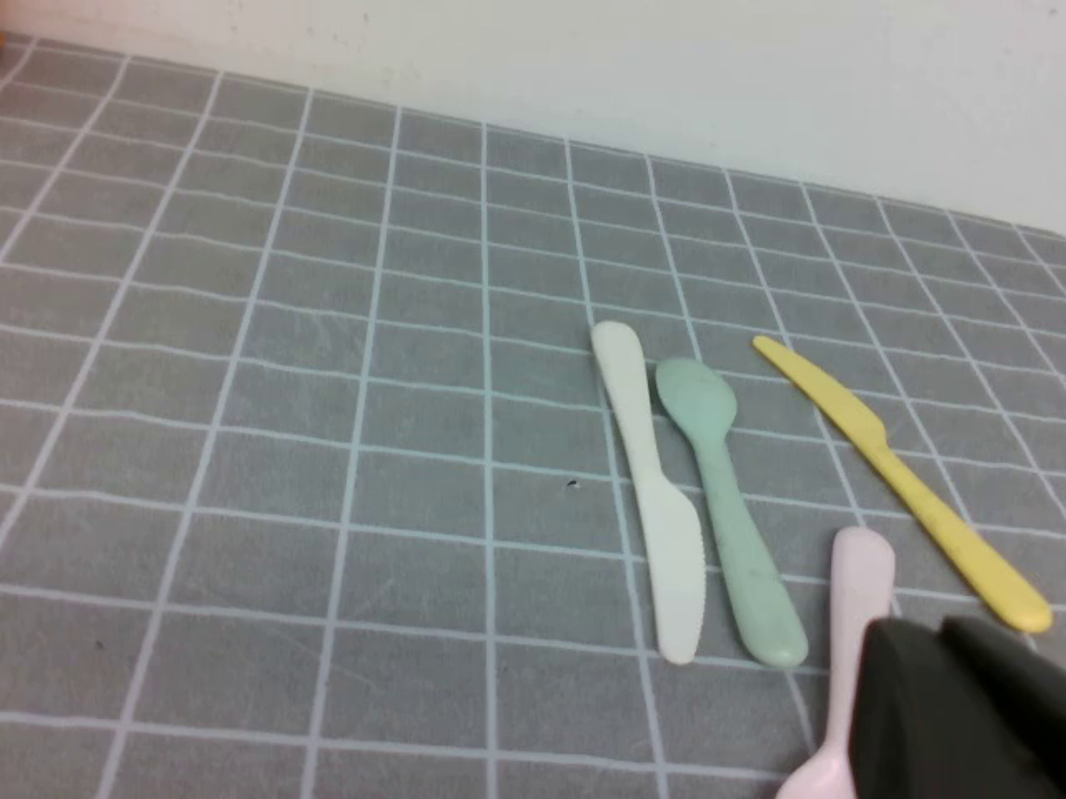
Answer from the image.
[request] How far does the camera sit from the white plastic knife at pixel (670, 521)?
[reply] About 37.6 cm.
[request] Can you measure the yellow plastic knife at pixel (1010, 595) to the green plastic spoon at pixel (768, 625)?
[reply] About 10.8 cm.
